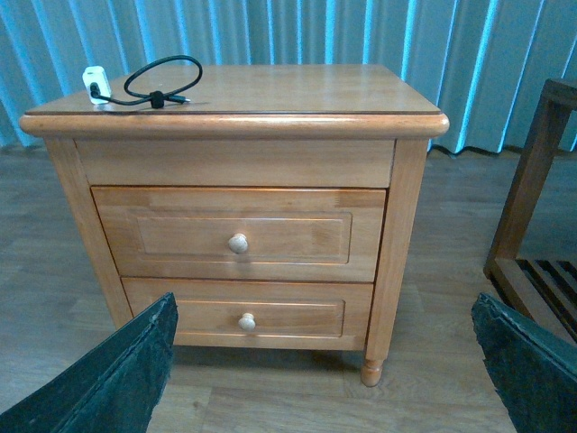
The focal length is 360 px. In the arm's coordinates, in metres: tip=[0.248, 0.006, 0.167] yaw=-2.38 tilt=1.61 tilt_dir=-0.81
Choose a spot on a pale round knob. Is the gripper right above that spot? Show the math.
Pale round knob: at (237, 243)
Where the gripper would land: below the picture
Offset right in the picture: about -0.080 m
Offset up in the picture: about 0.315 m
Picture right, in the arm's axes = (cos(yaw), sin(yaw)) = (cos(-2.38), sin(-2.38)) = (-0.724, -0.690)
Picture up, in the arm's axes = (-sin(yaw), cos(yaw)) = (0.690, -0.724)
Move = offset right * picture right + offset up * picture up = -0.080 * (-0.724, -0.690) + 0.315 * (0.690, -0.724) = (0.275, -0.173) m
New position = tip + move = (0.248, 0.006) + (0.275, -0.173) = (0.523, -0.167) m
Distance to move = sqrt(0.275^2 + (-0.173)^2) = 0.325 m
Lined up (within 0.02 m)? 0.325 >= 0.02, so no
